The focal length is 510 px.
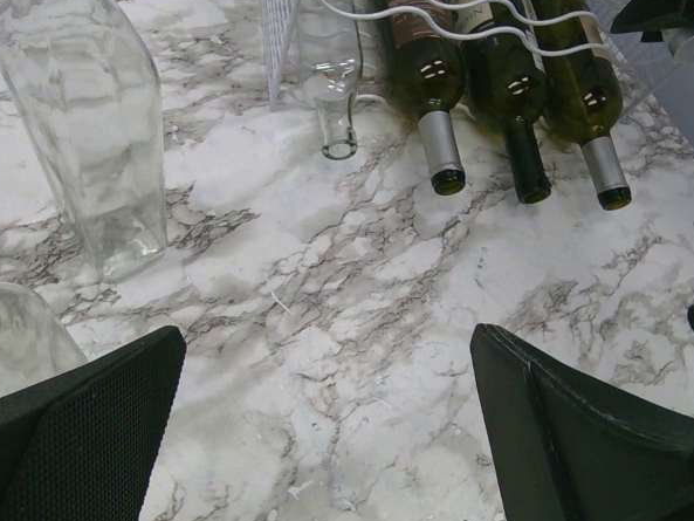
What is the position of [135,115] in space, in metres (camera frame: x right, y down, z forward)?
(-0.096, -0.066, 0.232)

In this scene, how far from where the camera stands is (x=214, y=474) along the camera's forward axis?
0.33 meters

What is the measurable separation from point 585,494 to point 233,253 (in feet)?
1.12

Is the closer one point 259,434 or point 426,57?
point 259,434

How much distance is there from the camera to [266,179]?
0.43 meters

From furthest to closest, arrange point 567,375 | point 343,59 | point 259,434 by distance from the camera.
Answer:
point 343,59
point 259,434
point 567,375

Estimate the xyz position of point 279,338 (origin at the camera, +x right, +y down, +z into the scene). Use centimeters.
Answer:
(-5.1, 5.9, 37.8)

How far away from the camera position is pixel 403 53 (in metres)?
0.45

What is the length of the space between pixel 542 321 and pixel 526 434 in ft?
1.23

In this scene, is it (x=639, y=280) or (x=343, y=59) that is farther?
(x=639, y=280)

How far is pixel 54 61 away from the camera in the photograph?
19.2 centimetres

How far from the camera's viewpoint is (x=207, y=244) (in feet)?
1.28

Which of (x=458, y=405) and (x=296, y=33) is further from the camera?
(x=296, y=33)

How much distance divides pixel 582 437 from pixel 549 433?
0.01 meters

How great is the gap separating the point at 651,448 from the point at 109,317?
0.35 m

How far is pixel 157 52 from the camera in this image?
0.45m

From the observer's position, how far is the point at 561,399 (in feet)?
0.30

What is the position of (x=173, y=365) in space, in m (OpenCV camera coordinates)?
(-0.048, 0.029, 0.139)

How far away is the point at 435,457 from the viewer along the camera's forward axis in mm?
376

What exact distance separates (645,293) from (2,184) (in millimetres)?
574

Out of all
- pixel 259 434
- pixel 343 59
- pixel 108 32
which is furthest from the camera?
pixel 343 59

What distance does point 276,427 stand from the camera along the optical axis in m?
0.35

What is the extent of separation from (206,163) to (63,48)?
0.23 m
